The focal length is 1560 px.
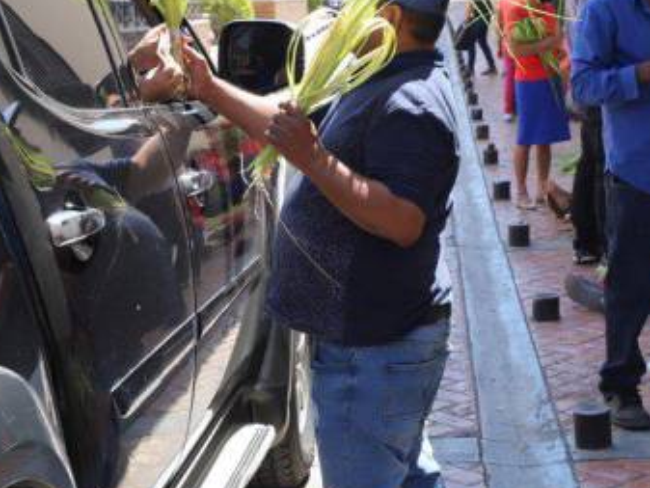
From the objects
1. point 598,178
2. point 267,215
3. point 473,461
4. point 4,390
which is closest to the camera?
point 4,390

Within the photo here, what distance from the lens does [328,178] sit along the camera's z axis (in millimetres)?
3372

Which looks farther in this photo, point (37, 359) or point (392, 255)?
point (392, 255)

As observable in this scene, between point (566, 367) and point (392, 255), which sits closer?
point (392, 255)

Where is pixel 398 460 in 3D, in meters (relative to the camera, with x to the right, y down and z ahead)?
(0.17, 0.51, 3.75)

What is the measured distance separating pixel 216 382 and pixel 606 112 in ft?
8.36

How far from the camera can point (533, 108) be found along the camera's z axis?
10289 mm

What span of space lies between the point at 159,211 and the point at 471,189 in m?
9.20

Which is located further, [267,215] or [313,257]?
[267,215]

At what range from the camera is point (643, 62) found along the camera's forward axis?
19.2 feet

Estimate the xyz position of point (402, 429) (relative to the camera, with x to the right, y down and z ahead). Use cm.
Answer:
(18, 44, 371)

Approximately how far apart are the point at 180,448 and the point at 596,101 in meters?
2.72

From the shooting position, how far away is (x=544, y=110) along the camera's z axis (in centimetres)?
1031

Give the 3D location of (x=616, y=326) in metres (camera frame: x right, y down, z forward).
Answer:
(1.10, 0.31, 5.90)

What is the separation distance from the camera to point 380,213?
3.43 m

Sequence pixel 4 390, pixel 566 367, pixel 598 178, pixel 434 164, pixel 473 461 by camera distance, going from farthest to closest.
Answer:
1. pixel 598 178
2. pixel 566 367
3. pixel 473 461
4. pixel 434 164
5. pixel 4 390

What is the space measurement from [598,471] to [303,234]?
2.29 metres

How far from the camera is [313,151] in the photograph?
334 cm

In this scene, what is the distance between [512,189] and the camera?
12.1 meters

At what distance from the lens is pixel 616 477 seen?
5.45m

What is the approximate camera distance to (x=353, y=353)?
12.1ft

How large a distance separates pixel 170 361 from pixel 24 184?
874mm

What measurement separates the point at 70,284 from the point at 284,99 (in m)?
0.83
